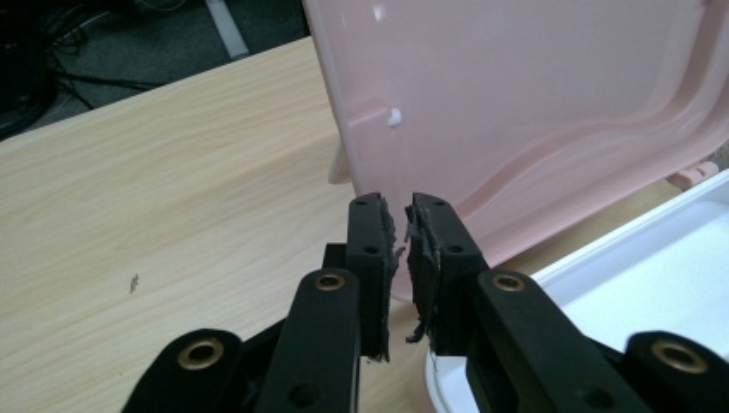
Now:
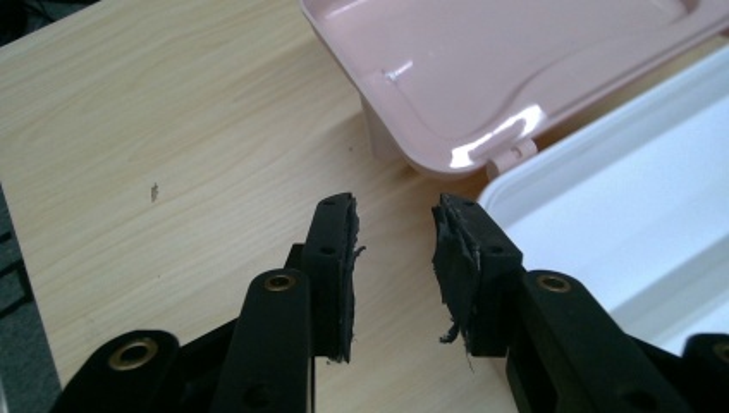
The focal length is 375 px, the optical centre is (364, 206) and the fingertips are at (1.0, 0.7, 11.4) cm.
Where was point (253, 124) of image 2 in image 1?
[241, 223]
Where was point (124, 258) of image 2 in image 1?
[90, 352]
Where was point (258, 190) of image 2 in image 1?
[236, 289]
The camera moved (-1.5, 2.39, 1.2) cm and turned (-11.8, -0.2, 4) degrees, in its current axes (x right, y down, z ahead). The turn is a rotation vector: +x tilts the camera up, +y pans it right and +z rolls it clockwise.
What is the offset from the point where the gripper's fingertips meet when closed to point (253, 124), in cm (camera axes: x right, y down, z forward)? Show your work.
In image 1: (241, 223)
Lens distortion: small
Without the rotation = (241, 223) rotated by (11.8, 0.2, -4) degrees = (240, 154)
Disparity in y = 154 − 124 = 30 px
Pixels from centre = 154 − 206 = -52 px
Depth = (focal length × move down − pixels from centre × move ahead) / disparity = (375 × 2.39 − (-52) × 1.2) / 30 = (896.25 − (-62.4)) / 30 = 958.65 / 30 = 32.0 cm
Right of the camera = (x − centre x) × depth / focal length = (253 − 364) × 32.0 / 375 = -9.5 cm
Down from the camera = (y − centre y) × depth / focal length = (124 − 206) × 32.0 / 375 = -7.0 cm
From the fingertips = (right, down, depth) − fingertips = (-9.5, -7.0, 32.0) − (1.0, 0.7, 11.4) = (-10.5, -7.7, 20.6) cm
Between the fingers? no
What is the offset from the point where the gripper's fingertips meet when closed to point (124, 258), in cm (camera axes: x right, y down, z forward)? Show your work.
In image 1: (90, 352)
Lens distortion: small
Without the rotation = (90, 352) rotated by (11.8, 0.2, -4) degrees = (116, 286)
Disparity in y = 286 − 258 = 28 px
Pixels from centre = 286 − 206 = 80 px
Depth = (focal length × move down − pixels from centre × move ahead) / disparity = (375 × 2.39 − 80 × 1.2) / 28 = (896.25 − 96) / 28 = 800.25 / 28 = 28.6 cm
Right of the camera ≈ -18.5 cm
Down from the camera ≈ 4.0 cm
From the fingertips = (right, down, depth) − fingertips = (-18.5, 4.0, 28.6) − (1.0, 0.7, 11.4) = (-19.5, 3.3, 17.2) cm
Between the fingers? no
